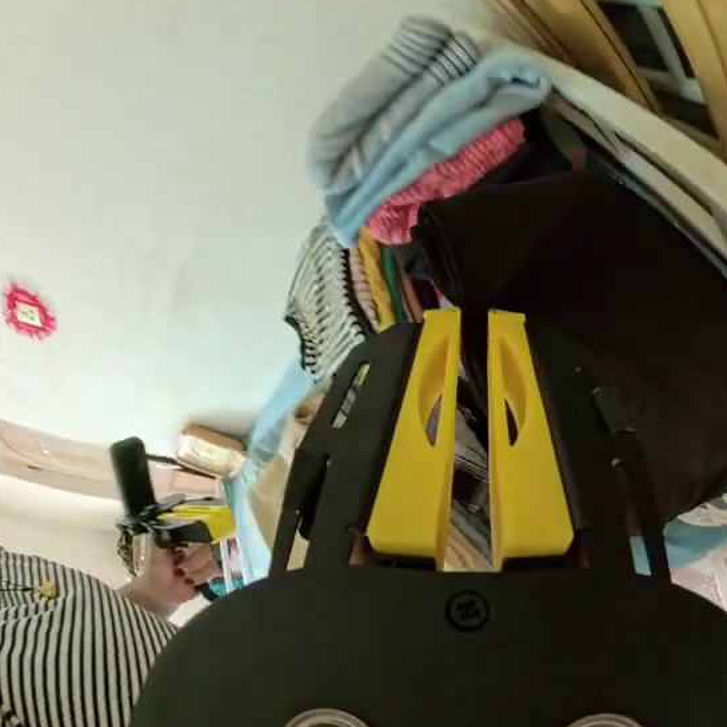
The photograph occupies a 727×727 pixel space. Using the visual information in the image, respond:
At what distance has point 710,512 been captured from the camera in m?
0.319

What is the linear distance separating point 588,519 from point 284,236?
2.294 ft

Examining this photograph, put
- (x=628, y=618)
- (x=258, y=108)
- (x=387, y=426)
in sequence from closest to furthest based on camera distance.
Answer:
1. (x=628, y=618)
2. (x=387, y=426)
3. (x=258, y=108)

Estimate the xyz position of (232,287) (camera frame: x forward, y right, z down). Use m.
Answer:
(0.764, -0.277, -0.150)

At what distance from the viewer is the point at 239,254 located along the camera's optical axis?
0.699 meters

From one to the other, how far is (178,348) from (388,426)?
3.077 feet

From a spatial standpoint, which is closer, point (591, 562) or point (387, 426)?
point (591, 562)

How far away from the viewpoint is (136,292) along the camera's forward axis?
0.743 metres

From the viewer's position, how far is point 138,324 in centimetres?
81.6

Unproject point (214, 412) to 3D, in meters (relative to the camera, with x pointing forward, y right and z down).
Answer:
(1.134, -0.463, 0.153)

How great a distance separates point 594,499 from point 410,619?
41 millimetres

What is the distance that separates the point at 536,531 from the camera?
5.9 cm

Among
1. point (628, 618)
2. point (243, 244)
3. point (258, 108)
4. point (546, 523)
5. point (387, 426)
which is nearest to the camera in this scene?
point (628, 618)

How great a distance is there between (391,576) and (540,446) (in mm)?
41

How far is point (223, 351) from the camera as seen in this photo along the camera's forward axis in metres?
0.918

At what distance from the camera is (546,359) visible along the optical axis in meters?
0.089

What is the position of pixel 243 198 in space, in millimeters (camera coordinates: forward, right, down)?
(607, -219, -276)

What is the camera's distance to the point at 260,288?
774 mm

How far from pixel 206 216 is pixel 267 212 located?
11.4 cm

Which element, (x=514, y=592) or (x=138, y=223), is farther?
(x=138, y=223)

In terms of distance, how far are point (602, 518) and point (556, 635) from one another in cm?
2.6

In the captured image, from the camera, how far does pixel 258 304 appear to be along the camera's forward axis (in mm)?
809

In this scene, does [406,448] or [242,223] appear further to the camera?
[242,223]
